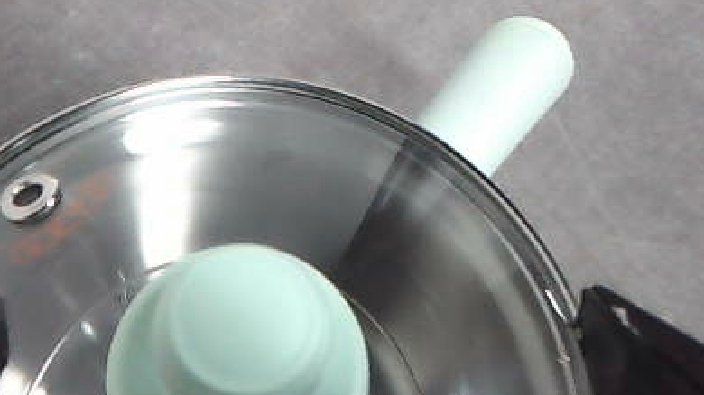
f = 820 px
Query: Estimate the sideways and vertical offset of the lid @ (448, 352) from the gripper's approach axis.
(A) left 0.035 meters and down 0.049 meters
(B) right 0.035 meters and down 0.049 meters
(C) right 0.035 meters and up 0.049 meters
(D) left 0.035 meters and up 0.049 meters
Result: B
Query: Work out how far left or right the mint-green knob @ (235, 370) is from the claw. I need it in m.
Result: left 0.011 meters
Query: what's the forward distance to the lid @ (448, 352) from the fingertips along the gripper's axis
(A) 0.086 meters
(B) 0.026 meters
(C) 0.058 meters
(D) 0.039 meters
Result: C
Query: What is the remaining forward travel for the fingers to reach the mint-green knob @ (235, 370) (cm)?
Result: 0.6 centimeters
